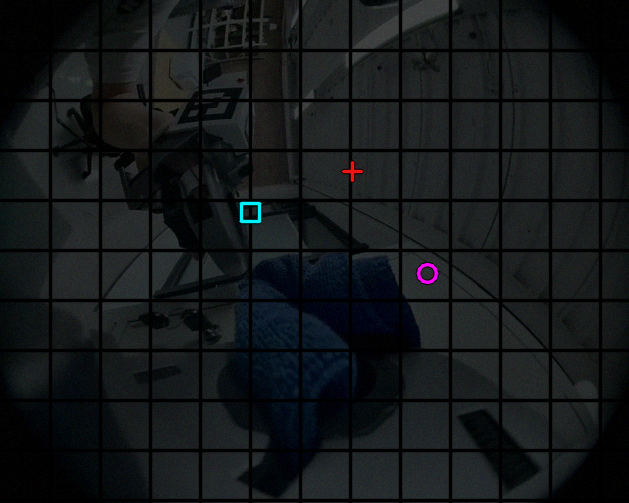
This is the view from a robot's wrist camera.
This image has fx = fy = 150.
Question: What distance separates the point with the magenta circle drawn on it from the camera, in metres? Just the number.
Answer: 0.17

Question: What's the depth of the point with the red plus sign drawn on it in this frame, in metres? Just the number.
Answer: 1.98

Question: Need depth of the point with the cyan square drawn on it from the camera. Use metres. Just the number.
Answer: 2.98

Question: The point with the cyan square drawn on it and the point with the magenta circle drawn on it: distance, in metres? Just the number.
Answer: 3.32

